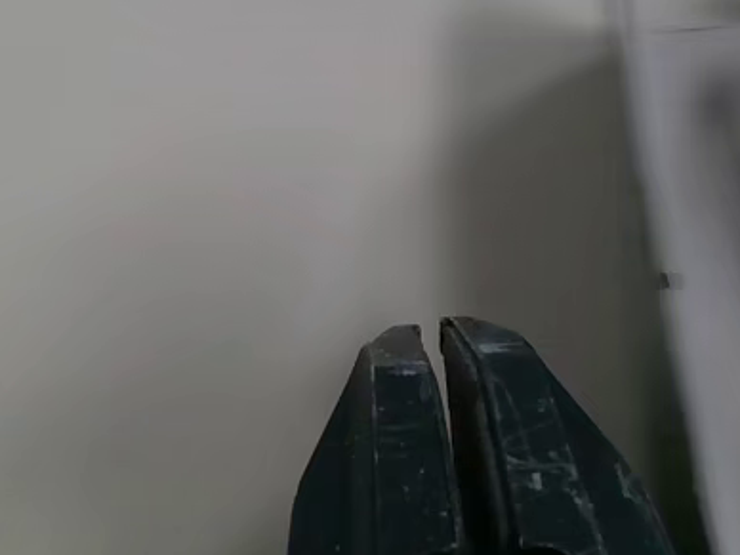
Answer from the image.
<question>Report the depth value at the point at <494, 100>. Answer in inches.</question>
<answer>Around 6.4 inches.</answer>
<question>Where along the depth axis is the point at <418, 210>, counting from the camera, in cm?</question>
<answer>Around 15.6 centimeters.</answer>
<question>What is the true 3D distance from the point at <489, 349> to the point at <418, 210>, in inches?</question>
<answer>Around 3.0 inches.</answer>
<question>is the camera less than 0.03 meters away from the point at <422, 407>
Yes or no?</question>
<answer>No.</answer>
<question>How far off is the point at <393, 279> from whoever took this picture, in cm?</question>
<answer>Around 15.0 centimeters.</answer>
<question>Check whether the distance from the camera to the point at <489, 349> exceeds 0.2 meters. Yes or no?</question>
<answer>No.</answer>
